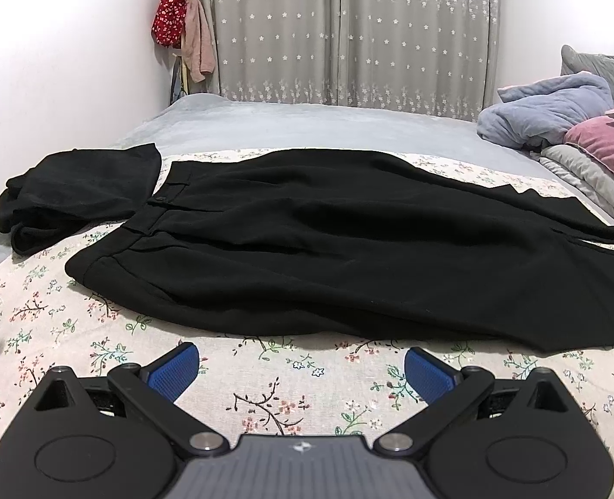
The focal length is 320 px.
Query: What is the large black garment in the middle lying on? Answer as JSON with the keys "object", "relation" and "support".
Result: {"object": "large black garment", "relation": "on", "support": "white floral cloth"}
Query: distance camera pixel 389,137
Result: Approximately 844 mm
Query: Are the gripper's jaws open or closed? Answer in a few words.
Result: open
Query: Tell me the distance from the viewpoint to the floral cloth at pixel 269,393.
Result: Approximately 197 mm
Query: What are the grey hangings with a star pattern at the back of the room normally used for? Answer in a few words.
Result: covering a window
Query: Tell me the distance between the camera and pixel 509,495.
Result: Approximately 35 mm
